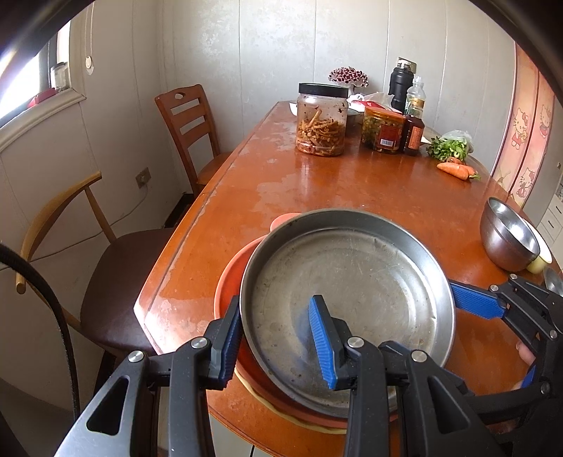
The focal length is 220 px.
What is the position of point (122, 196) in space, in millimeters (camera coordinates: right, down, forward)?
(-746, -234, 812)

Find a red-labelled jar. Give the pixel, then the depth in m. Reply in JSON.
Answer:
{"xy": [384, 130], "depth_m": 0.386}

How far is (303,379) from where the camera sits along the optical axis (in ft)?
0.334

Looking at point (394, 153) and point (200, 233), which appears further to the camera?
point (394, 153)

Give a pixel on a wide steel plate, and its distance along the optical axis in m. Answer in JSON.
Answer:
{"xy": [352, 292], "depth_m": 0.139}

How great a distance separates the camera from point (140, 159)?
904mm

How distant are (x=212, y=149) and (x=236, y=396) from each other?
1.366 m

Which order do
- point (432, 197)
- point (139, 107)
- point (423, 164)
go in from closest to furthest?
1. point (432, 197)
2. point (423, 164)
3. point (139, 107)

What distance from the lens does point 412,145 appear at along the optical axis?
413 mm

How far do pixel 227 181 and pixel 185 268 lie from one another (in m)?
0.167

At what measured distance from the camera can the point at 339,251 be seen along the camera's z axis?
0.156 meters

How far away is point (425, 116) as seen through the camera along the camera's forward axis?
0.919 meters

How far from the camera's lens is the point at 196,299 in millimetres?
168

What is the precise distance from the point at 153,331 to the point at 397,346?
0.564 feet

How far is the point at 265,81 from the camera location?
92.2 cm

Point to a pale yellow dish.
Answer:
(540, 260)

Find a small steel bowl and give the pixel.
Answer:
[507, 235]

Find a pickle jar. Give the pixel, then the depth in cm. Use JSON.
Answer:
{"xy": [322, 119], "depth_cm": 32.9}

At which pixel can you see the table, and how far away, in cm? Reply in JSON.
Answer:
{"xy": [352, 190], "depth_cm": 29.3}

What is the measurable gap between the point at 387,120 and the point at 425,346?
0.451 m

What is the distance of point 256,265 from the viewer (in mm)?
132

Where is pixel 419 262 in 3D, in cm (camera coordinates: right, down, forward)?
(10.5, 1.3, 13.7)

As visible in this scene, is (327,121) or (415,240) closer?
(415,240)
